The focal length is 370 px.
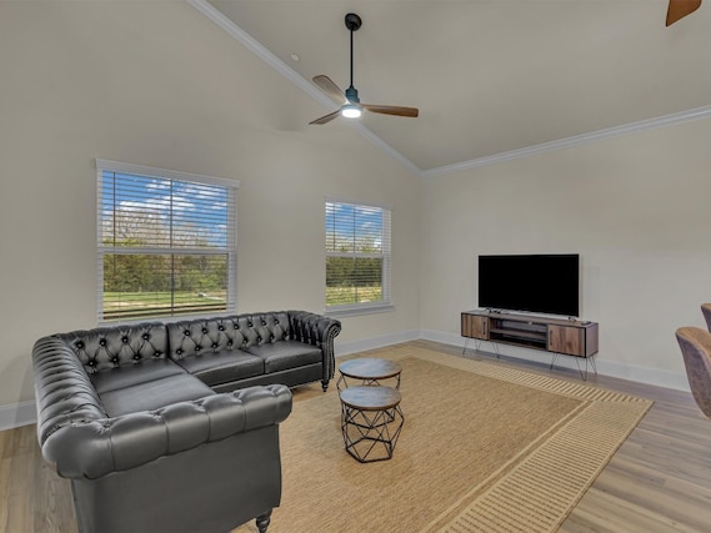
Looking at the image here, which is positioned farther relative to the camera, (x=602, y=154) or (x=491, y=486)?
(x=602, y=154)

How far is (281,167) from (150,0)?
214 centimetres

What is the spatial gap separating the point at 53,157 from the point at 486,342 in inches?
229

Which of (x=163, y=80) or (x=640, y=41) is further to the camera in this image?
(x=163, y=80)

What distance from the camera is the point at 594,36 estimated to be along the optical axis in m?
3.34

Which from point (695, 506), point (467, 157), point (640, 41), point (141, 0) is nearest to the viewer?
point (695, 506)

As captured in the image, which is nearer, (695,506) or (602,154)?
(695,506)

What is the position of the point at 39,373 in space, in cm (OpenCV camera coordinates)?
(-180, 62, 221)

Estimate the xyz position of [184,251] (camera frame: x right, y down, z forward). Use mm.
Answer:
(-1938, -169, 4329)

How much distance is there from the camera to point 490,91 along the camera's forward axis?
439 cm

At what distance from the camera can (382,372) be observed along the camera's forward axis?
3.19 m

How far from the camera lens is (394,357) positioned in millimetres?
5483

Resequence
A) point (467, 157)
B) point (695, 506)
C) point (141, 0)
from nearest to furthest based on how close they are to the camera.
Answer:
point (695, 506) < point (141, 0) < point (467, 157)

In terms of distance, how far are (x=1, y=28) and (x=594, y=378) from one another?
694cm

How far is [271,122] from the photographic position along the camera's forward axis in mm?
4941

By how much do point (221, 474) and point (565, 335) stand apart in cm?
425

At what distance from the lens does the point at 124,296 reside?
3.99 metres

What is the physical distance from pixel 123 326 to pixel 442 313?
15.4 ft

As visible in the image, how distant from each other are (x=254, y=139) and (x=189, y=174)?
967 millimetres

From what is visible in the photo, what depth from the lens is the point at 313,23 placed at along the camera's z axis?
13.3ft

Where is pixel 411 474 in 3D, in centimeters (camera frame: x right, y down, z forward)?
(38, 140, 248)

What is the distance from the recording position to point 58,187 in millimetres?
3581

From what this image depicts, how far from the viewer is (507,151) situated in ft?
18.0
